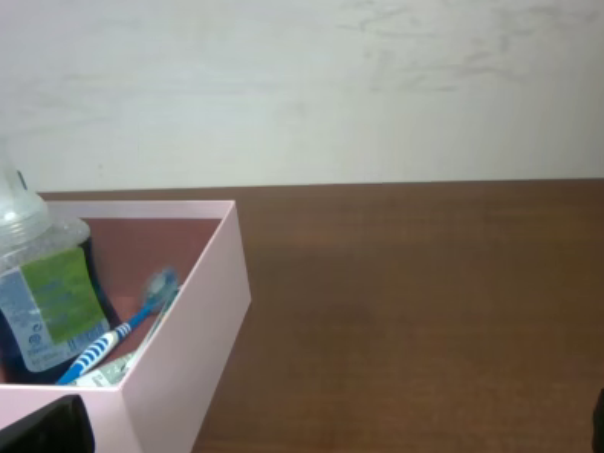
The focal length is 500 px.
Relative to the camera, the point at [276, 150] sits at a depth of 618 mm.
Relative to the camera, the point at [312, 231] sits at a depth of 520 mm.
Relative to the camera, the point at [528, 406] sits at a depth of 295 mm.
